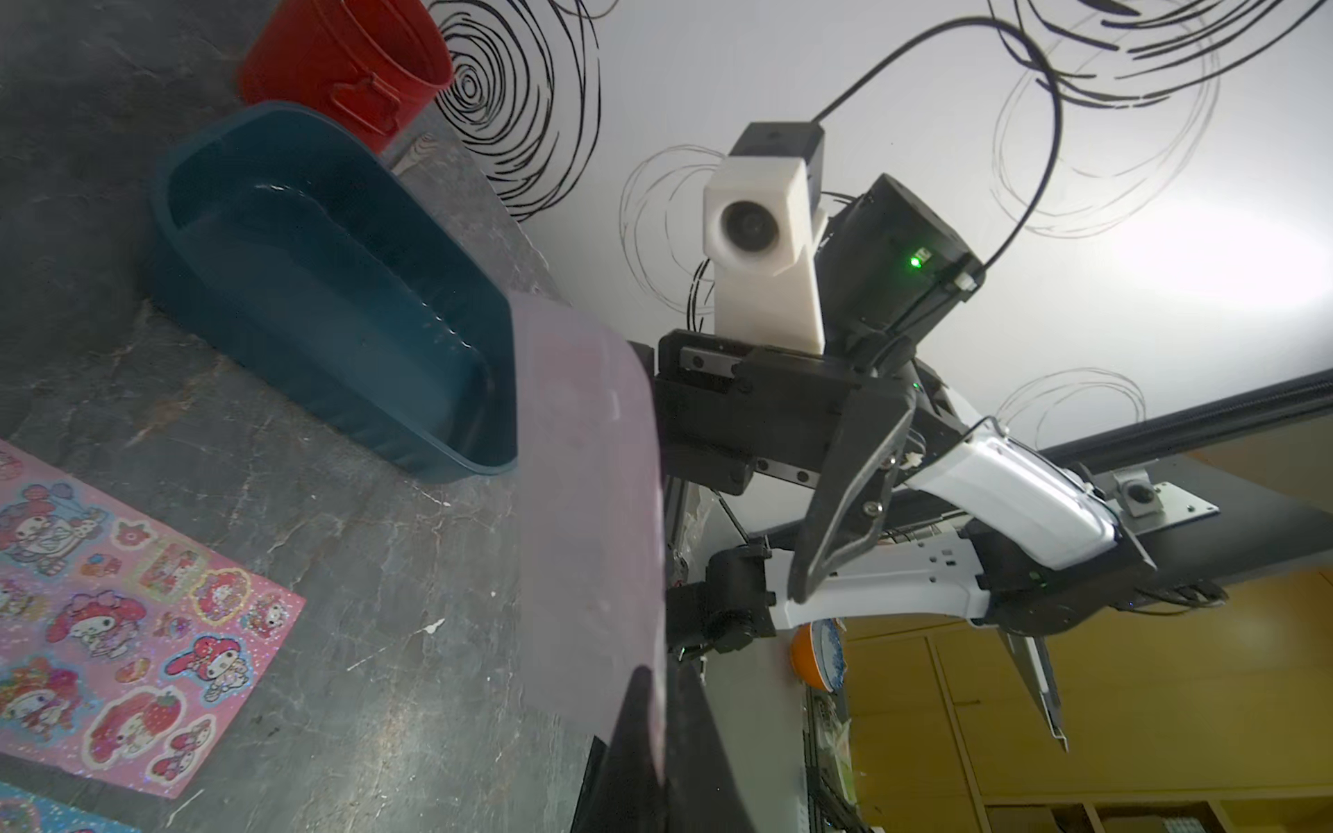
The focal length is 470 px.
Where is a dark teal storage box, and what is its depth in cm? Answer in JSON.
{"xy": [307, 267], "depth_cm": 32.8}
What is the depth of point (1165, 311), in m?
0.564
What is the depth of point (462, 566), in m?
0.362
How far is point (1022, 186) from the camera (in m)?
0.522
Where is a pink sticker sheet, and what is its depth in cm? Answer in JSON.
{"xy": [141, 629], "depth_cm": 21.0}
